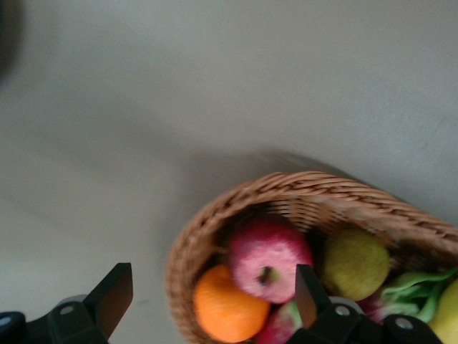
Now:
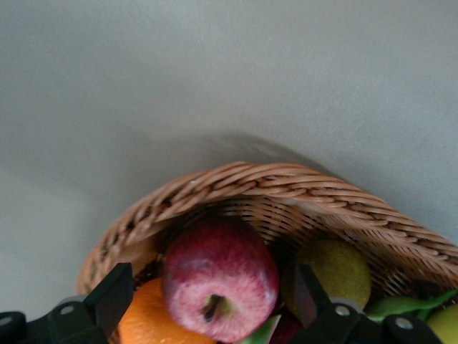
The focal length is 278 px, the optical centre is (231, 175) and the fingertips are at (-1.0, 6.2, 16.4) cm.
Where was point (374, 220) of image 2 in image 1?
[382, 208]
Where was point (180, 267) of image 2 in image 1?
[240, 247]
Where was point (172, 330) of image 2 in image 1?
[234, 297]
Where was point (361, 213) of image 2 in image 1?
[371, 203]
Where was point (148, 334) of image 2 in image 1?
[218, 301]
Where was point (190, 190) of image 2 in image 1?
[243, 194]
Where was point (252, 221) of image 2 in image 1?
[290, 217]
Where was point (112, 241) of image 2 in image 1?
[188, 234]
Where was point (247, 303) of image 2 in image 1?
[289, 271]
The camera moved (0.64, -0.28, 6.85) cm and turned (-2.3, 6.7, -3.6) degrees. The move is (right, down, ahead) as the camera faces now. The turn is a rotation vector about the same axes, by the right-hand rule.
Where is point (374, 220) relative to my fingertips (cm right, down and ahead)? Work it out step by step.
Same point in image 1: (382, 208)
Lens distortion: small
Without the rotation = (382, 208) rotated by (2.3, -6.7, 3.6) degrees = (340, 203)
Shift in x = 340 - 374 = -34 px
Pixels from centre = 340 - 231 = 109 px
Depth = (focal length * move right - pixels from centre * move ahead) / shift = (278 * 0.64 - 109 * 6.85) / (-34) = (177.92 - 746.65) / (-34) = -568.73 / (-34) = 16.7 cm
Right of the camera = (x - centre x) * depth / focal length = (374 - 231) * 16.7 / 278 = 8.6 cm
Down from the camera = (y - centre y) * depth / focal length = (220 - 175) * 16.7 / 278 = 2.7 cm
From the fingertips = (right, down, depth) - fingertips = (8.6, 2.7, 16.7) - (-1.0, 6.2, 16.4) = (9.6, -3.5, 0.3) cm
If I closed now, would that point be between the fingertips? no
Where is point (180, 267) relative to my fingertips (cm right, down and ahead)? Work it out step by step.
Same point in image 1: (240, 247)
Lens distortion: small
Without the rotation = (240, 247) rotated by (2.3, -6.7, 3.6) degrees = (203, 235)
Shift in y = 235 - 267 = -32 px
Pixels from centre = 235 - 175 = 60 px
Depth = (focal length * move down - pixels from centre * move ahead) / shift = (278 * (-0.28) - 60 * 6.85) / (-32) = (-77.84 - 411) / (-32) = -488.84 / (-32) = 15.3 cm
Right of the camera = (x - centre x) * depth / focal length = (180 - 231) * 15.3 / 278 = -2.8 cm
Down from the camera = (y - centre y) * depth / focal length = (267 - 175) * 15.3 / 278 = 5.1 cm
From the fingertips = (right, down, depth) - fingertips = (-2.8, 5.1, 15.3) - (-1.0, 6.2, 16.4) = (-1.8, -1.1, -1.1) cm
If I closed now, would that point be between the fingertips? maybe
